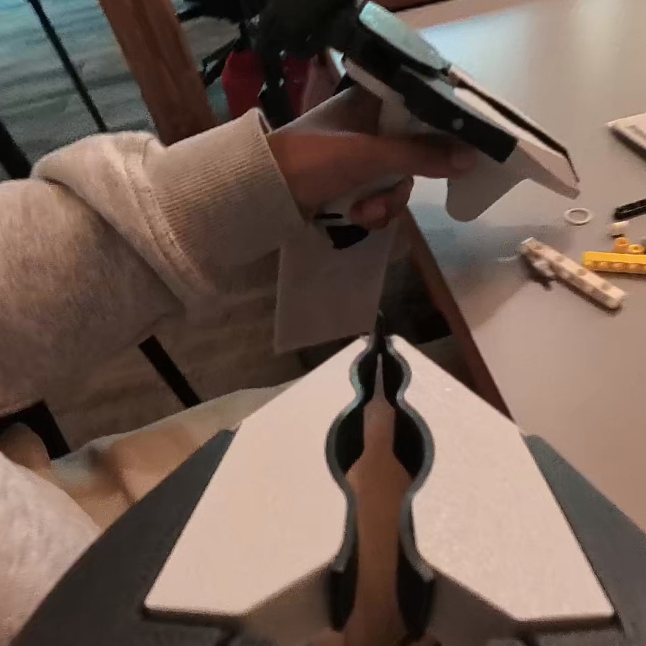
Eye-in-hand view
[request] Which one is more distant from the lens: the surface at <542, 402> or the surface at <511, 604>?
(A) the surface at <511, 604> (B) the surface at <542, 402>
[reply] (B) the surface at <542, 402>
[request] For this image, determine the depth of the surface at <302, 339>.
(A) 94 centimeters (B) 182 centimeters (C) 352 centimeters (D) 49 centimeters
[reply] (A) 94 centimeters
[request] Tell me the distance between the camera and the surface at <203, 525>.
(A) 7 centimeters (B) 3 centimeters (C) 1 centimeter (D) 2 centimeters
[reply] (A) 7 centimeters
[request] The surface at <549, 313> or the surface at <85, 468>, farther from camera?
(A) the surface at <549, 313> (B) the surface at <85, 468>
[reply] (B) the surface at <85, 468>
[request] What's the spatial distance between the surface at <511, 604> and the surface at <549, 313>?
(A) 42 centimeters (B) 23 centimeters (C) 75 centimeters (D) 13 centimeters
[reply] (B) 23 centimeters
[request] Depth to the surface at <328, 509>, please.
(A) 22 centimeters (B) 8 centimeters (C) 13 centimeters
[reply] (B) 8 centimeters
